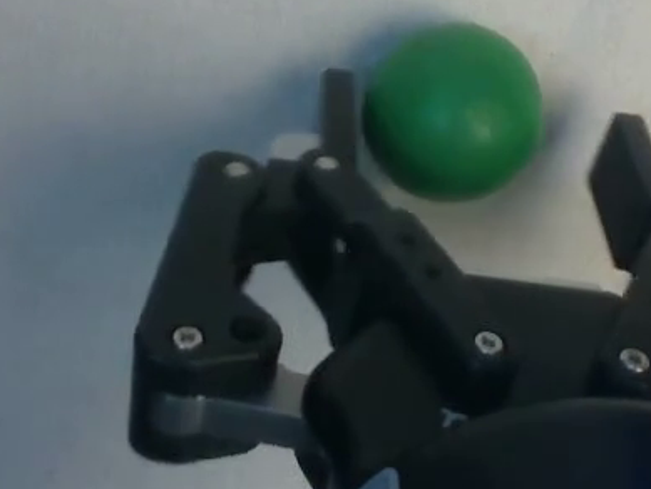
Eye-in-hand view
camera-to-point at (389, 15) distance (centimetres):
26
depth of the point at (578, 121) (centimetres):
28
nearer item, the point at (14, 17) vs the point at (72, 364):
point at (14, 17)
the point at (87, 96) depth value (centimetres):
27
